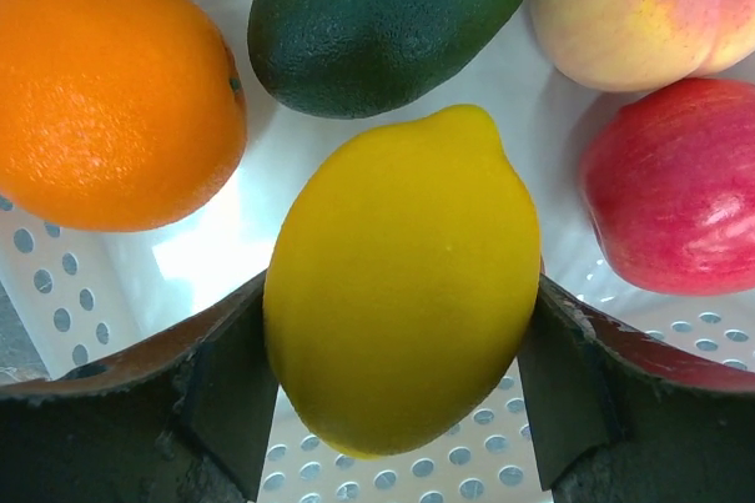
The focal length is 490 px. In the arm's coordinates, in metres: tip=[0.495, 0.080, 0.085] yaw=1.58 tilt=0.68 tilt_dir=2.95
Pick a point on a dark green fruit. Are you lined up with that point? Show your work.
Dark green fruit: at (381, 3)
Spot straight below the gripper: (399, 274)
Error right in the image ≈ -0.003 m
Error up in the image ≈ 0.078 m
Image right, in the arm's axes = (cos(yaw), sin(yaw)) = (cos(1.58), sin(1.58)) = (-0.009, 1.000)
Image up, in the arm's axes = (-sin(yaw), cos(yaw)) = (-1.000, -0.009)
Move = error right × image right + error up × image up = -0.003 × (-0.009, 1.000) + 0.078 × (-1.000, -0.009) = (-0.078, -0.004) m
Target = tip + move = (0.495, 0.080) + (-0.078, -0.004) = (0.417, 0.076) m
Length of the move = √((-0.078)² + (-0.004)²) = 0.078 m
Lined up (within 0.02 m)? 0.078 ≥ 0.02, so no
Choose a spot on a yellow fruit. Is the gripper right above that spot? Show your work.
Yellow fruit: at (403, 275)
Spot straight below the gripper: (399, 274)
Error right in the image ≈ -0.006 m
Error up in the image ≈ 0.018 m
Image right, in the arm's axes = (cos(yaw), sin(yaw)) = (cos(1.58), sin(1.58)) = (-0.009, 1.000)
Image up, in the arm's axes = (-sin(yaw), cos(yaw)) = (-1.000, -0.009)
Move = error right × image right + error up × image up = -0.006 × (-0.009, 1.000) + 0.018 × (-1.000, -0.009) = (-0.018, -0.006) m
Target = tip + move = (0.495, 0.080) + (-0.018, -0.006) = (0.477, 0.074) m
Length of the move = √((-0.018)² + (-0.006)²) = 0.019 m
Lined up (within 0.02 m)? 0.019 < 0.02, so yes
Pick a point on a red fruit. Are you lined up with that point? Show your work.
Red fruit: at (689, 180)
Spot straight below the gripper: (399, 274)
Error right in the image ≈ 0.091 m
Error up in the image ≈ 0.027 m
Image right, in the arm's axes = (cos(yaw), sin(yaw)) = (cos(1.58), sin(1.58)) = (-0.009, 1.000)
Image up, in the arm's axes = (-sin(yaw), cos(yaw)) = (-1.000, -0.009)
Move = error right × image right + error up × image up = 0.091 × (-0.009, 1.000) + 0.027 × (-1.000, -0.009) = (-0.028, 0.091) m
Target = tip + move = (0.495, 0.080) + (-0.028, 0.091) = (0.467, 0.171) m
Length of the move = √((-0.028)² + 0.091²) = 0.095 m
Lined up (within 0.02 m)? 0.095 ≥ 0.02, so no
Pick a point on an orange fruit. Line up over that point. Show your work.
Orange fruit: at (122, 124)
Spot straight below the gripper: (399, 274)
Error right in the image ≈ -0.072 m
Error up in the image ≈ 0.046 m
Image right, in the arm's axes = (cos(yaw), sin(yaw)) = (cos(1.58), sin(1.58)) = (-0.009, 1.000)
Image up, in the arm's axes = (-sin(yaw), cos(yaw)) = (-1.000, -0.009)
Move = error right × image right + error up × image up = -0.072 × (-0.009, 1.000) + 0.046 × (-1.000, -0.009) = (-0.045, -0.072) m
Target = tip + move = (0.495, 0.080) + (-0.045, -0.072) = (0.450, 0.008) m
Length of the move = √((-0.045)² + (-0.072)²) = 0.085 m
Lined up already (within 0.02 m)? 0.085 ≥ 0.02, so no
